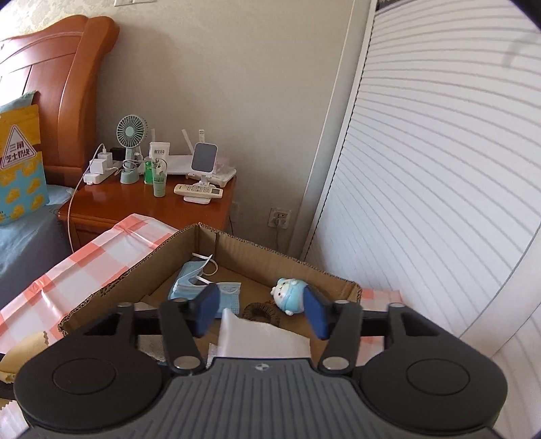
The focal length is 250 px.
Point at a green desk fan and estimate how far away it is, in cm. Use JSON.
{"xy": [132, 128], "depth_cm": 63.1}
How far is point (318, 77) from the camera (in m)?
0.723
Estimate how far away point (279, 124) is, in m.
0.819
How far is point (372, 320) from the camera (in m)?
0.085
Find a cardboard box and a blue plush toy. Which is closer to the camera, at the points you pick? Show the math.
Cardboard box: pixel (254, 265), depth ≈ 35.7 cm
Blue plush toy: pixel (288, 291), depth ≈ 30.7 cm
Compare the depths: 30.7 < 35.7
Closer: blue plush toy
